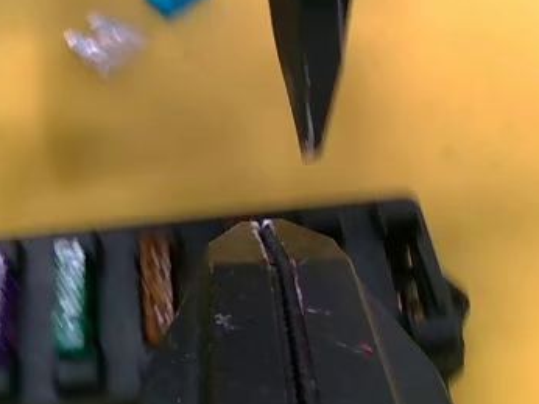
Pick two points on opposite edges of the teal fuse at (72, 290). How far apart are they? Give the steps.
Physical size ≈ 2.4 cm
Edges: (71, 358), (73, 239)
Size in the image = √((73 - 71)² + (358 - 239)²) = 119 px
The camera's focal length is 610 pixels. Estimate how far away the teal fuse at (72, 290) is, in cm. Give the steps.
Distance from the camera = focal length × physical size / size in the image = 610 × 2.4 / 119 = 12.3 cm
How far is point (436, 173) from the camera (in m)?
0.157
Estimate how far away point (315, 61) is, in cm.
12.2
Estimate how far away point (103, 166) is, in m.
0.163
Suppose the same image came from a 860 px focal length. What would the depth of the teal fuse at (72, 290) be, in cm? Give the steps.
Distance from the camera = focal length × physical size / size in the image = 860 × 2.4 / 119 = 17.3 cm
